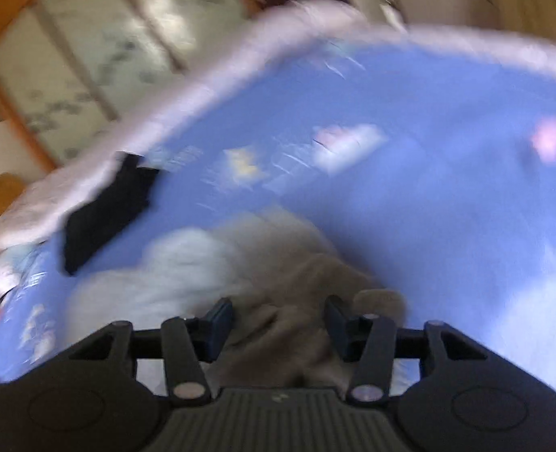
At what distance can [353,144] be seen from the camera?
0.33 m

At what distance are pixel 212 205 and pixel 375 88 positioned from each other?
295 mm

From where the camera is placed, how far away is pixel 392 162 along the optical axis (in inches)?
10.62

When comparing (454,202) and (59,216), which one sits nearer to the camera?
(454,202)

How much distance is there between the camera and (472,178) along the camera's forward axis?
0.20m

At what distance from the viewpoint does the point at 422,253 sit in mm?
187

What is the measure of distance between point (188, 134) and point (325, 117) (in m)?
0.47

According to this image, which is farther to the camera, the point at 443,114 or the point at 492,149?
the point at 443,114

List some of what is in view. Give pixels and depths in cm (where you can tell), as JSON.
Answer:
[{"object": "grey pants", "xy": [284, 256]}, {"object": "black garment", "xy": [110, 204], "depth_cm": 49.5}]

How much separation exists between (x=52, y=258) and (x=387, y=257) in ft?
3.01

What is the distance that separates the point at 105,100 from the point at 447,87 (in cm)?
239.6

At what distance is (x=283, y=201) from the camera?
1.039 feet

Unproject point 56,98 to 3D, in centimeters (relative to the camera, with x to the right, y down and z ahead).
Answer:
(-176.2, -103.6, 176.8)

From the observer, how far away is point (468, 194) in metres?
0.20

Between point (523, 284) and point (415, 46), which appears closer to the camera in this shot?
point (523, 284)

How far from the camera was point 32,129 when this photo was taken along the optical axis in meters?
1.79

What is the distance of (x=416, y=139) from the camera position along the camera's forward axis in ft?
0.90

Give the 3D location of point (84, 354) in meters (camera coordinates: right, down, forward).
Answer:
(-0.056, 0.036, 0.068)
